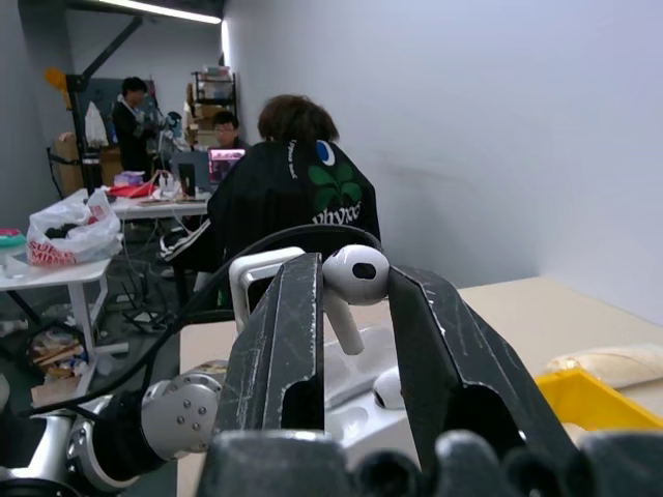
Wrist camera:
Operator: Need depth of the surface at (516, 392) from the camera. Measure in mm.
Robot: 60
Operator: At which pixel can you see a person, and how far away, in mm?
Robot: (294, 191), 1029mm
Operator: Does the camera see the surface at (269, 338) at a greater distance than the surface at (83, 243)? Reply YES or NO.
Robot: NO
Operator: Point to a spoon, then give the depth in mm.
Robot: Not visible
